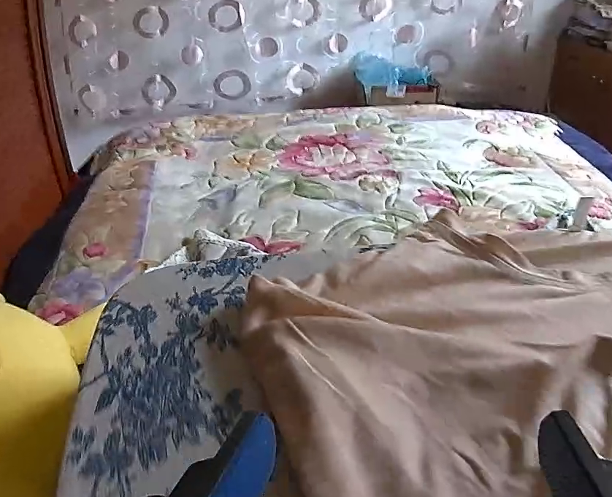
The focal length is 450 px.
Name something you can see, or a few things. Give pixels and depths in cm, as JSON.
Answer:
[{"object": "bed", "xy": [343, 167], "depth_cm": 101.0}, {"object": "beige T-shirt", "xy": [490, 401], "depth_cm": 18.1}]

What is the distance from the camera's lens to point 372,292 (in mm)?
246

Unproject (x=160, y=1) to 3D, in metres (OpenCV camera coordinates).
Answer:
(-0.637, -1.000, 1.576)

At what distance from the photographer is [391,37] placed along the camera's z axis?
1786 mm

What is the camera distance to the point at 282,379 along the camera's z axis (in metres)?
0.196

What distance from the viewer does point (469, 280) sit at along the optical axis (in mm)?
253

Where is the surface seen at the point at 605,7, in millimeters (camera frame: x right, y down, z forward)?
(1247, -1163, 1502)

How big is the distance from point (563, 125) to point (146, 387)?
150.5cm

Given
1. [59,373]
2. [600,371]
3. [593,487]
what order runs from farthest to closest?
1. [59,373]
2. [600,371]
3. [593,487]

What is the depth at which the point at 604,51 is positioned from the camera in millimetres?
1519

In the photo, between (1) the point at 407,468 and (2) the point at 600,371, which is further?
(2) the point at 600,371

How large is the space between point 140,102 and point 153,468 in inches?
74.84

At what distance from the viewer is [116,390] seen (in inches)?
8.34

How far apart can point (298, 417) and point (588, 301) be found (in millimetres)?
191

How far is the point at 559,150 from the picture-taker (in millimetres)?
1113

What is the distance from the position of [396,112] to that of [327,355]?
47.64 inches

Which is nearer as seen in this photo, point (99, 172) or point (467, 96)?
point (99, 172)

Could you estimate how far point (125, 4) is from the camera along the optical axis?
1.554 metres
